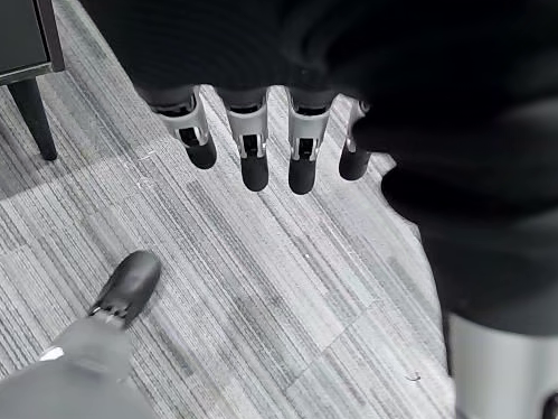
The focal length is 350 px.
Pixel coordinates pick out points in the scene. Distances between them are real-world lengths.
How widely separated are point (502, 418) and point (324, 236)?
2.271 feet

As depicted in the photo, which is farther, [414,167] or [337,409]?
[337,409]

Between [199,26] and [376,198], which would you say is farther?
[376,198]

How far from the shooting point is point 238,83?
8.1 centimetres

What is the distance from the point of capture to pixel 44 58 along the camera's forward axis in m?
0.421

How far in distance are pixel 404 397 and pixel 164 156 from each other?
0.682 m

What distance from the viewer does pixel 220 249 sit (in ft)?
2.222

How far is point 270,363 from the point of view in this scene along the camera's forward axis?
2.037ft

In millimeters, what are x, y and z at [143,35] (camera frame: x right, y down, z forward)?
(-26, -33, 70)

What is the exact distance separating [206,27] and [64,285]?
0.625m

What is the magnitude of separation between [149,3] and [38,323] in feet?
2.052

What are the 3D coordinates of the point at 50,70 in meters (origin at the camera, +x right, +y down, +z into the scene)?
(-0.276, -0.168, 0.439)

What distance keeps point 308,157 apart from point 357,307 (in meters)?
0.623

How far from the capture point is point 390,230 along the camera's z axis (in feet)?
2.740

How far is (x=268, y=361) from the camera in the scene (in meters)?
0.621

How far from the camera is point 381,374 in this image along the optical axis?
680 mm

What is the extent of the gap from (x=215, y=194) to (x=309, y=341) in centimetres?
34.7

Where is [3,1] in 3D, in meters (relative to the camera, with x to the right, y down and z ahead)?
(-0.258, -0.195, 0.341)

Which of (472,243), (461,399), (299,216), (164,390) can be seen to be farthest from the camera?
(299,216)

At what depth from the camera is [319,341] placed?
2.192 feet

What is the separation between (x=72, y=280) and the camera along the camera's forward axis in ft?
1.885

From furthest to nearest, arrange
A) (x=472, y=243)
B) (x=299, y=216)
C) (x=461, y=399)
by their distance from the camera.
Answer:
1. (x=299, y=216)
2. (x=461, y=399)
3. (x=472, y=243)

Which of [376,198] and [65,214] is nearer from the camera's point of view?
[65,214]
